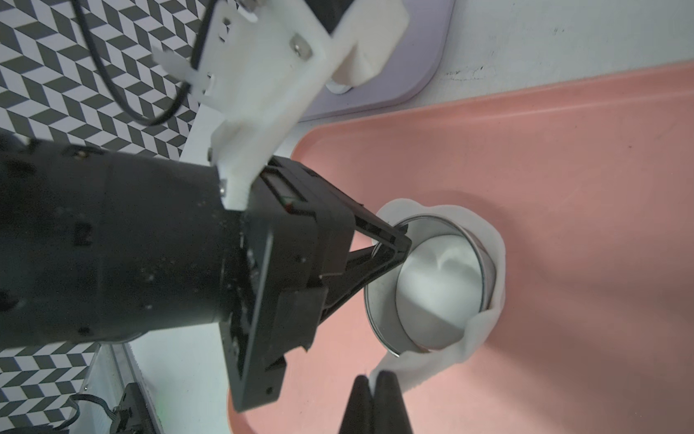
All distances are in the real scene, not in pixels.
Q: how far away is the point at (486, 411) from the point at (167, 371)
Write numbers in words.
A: Thirty-eight centimetres.
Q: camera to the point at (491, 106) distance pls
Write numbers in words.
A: Seventeen centimetres.
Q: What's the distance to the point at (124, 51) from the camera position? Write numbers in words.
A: Forty-eight centimetres.
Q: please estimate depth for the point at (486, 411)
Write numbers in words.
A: Thirteen centimetres.
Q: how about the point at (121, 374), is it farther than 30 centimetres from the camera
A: Yes.
